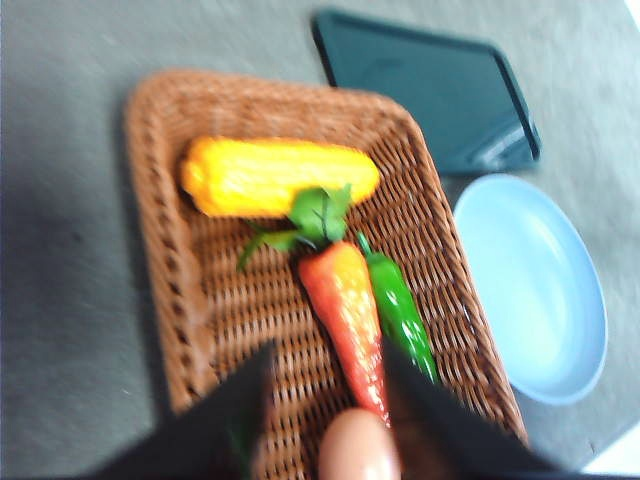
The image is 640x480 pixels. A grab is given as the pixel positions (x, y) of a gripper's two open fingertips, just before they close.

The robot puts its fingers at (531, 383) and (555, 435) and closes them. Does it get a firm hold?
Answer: No

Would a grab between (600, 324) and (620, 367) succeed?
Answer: No

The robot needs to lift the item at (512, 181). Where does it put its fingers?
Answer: [[569, 350], [592, 397]]

